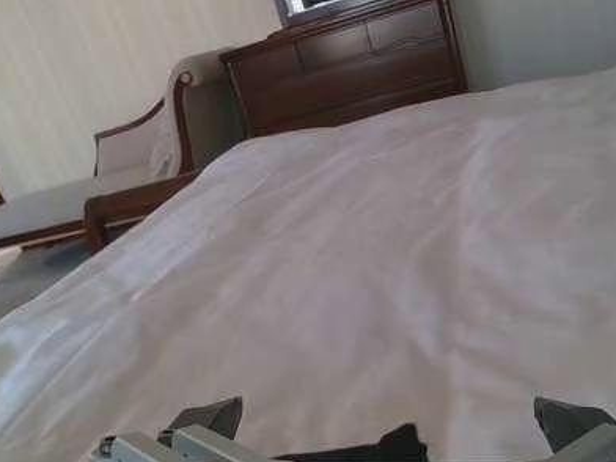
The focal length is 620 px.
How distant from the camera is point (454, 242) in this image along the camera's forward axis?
0.637 meters

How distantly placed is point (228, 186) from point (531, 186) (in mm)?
663

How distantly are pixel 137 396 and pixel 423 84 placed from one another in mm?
2638

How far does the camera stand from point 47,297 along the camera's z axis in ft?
3.032

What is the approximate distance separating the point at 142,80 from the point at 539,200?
3547mm

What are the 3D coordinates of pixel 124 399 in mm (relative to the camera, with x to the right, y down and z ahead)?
(-159, 148, 543)

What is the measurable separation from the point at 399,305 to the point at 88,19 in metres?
3.762

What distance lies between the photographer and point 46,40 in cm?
393.2

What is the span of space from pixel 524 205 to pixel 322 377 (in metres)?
0.317

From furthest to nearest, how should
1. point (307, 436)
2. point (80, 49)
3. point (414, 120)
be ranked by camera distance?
point (80, 49) > point (414, 120) > point (307, 436)

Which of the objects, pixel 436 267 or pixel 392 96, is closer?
pixel 436 267

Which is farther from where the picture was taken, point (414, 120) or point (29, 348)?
point (414, 120)

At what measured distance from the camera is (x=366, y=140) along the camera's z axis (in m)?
1.219

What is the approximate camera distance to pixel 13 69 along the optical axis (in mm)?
4065

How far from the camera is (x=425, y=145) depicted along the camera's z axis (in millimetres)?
1062

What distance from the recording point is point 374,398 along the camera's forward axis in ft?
1.456

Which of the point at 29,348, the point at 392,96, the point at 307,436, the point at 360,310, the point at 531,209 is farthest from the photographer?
the point at 392,96

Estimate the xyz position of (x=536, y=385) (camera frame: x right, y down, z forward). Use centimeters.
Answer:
(15.3, 10.3, 39.4)

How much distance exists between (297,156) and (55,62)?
3.205 meters

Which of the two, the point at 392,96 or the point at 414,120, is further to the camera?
the point at 392,96

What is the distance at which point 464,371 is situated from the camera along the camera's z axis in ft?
1.445

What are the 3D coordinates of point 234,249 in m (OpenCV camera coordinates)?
(-0.096, 0.025, 0.833)

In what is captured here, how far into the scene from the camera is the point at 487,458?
34.1 centimetres
